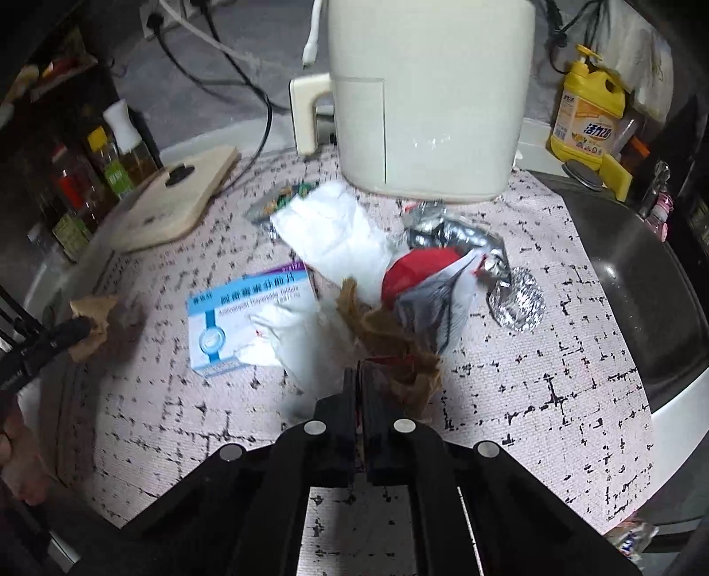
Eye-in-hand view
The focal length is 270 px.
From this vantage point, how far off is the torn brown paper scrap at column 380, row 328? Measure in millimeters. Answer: 161 millimeters
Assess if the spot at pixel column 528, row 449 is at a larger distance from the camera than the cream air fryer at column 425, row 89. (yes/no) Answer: no
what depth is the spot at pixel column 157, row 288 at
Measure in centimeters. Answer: 25 centimeters
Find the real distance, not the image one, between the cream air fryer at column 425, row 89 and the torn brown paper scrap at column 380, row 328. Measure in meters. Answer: 0.19 meters
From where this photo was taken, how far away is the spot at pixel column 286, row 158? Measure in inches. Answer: 14 inches
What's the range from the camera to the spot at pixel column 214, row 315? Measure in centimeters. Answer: 19 centimeters
